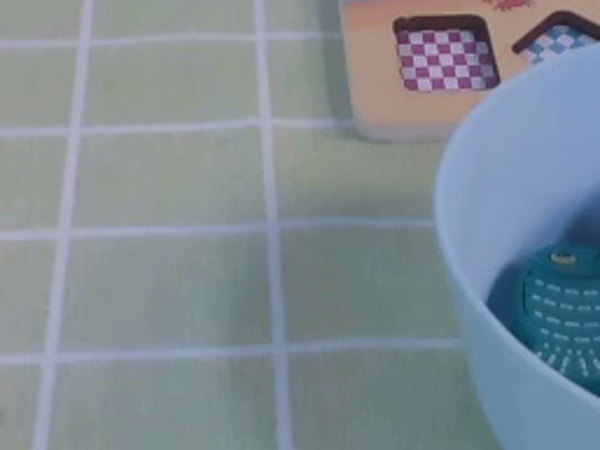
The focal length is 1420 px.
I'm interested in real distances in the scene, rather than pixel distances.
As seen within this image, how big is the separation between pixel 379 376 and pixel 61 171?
10.0cm

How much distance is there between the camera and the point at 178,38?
15.10 inches

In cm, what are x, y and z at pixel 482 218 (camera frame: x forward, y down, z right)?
(28.0, -0.1, 3.6)

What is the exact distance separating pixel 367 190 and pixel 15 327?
0.089m

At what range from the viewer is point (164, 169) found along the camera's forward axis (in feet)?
1.114

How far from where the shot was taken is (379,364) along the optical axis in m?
0.290

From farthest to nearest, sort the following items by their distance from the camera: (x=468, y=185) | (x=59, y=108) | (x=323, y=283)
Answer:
1. (x=59, y=108)
2. (x=323, y=283)
3. (x=468, y=185)

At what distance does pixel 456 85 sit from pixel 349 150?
36 millimetres

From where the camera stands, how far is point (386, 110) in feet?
1.147

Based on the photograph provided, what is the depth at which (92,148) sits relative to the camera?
13.63 inches

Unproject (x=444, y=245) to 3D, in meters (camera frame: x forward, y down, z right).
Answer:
(0.247, 0.004, 0.025)

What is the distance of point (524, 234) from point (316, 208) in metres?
0.053

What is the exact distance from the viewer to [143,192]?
334mm

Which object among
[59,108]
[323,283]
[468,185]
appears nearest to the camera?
[468,185]

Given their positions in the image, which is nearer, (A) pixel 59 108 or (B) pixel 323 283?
(B) pixel 323 283

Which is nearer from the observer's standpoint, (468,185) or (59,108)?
(468,185)

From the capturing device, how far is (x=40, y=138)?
350 millimetres

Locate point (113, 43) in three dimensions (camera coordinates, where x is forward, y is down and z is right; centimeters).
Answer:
(38.2, -4.9, -5.0)

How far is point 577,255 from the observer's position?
29.3 centimetres

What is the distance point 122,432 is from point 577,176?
0.361 feet

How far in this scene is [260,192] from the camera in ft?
1.093

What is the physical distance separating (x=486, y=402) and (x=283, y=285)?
64mm
